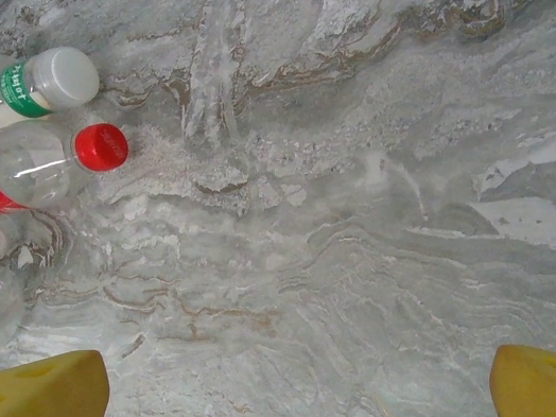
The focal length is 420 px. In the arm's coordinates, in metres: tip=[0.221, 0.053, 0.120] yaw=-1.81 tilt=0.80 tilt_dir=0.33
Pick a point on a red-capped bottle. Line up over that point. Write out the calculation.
Red-capped bottle: pixel (34, 163)
Going straight down, the gripper lands at: (415, 330)
Error right in the picture ≈ -0.227 m
Error up in the picture ≈ 0.103 m
Picture right, in the arm's axes = (cos(yaw), sin(yaw)) = (cos(-1.81), sin(-1.81)) = (-0.237, -0.972)
Picture up, in the arm's axes = (-sin(yaw), cos(yaw)) = (0.972, -0.237)
Move = error right × picture right + error up × picture up = -0.227 × (-0.237, -0.972) + 0.103 × (0.972, -0.237) = (0.154, 0.196) m
Target = tip + move = (0.221, 0.053) + (0.154, 0.196) = (0.375, 0.249) m
Length of the move = √(0.154² + 0.196²) = 0.249 m
Lined up before the move (within 0.02 m)? 0.249 ≥ 0.02, so no
